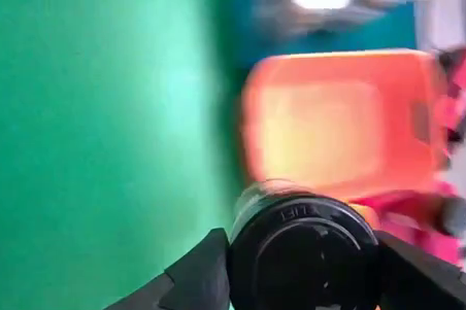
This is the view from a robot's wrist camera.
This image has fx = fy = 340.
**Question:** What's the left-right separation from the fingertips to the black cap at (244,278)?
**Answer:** 1.8 cm to the left

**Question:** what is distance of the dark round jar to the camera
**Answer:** 9.1 cm

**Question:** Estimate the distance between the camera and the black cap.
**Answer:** 9.1 cm

